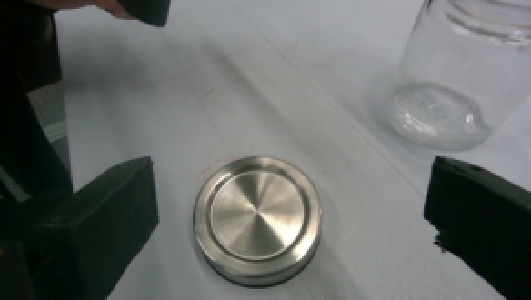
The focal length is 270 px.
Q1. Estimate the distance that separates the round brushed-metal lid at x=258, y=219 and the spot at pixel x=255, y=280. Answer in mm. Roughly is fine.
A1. I'd say 30 mm.

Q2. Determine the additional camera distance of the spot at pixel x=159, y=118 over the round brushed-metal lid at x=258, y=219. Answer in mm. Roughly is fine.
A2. Close to 75 mm.

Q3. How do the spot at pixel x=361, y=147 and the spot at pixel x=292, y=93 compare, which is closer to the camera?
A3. The spot at pixel x=361, y=147, by the look of it.

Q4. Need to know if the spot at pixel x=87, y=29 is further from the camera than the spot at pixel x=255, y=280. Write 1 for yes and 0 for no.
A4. 1

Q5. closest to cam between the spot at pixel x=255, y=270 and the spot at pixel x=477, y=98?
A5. Pretty sure it's the spot at pixel x=255, y=270.

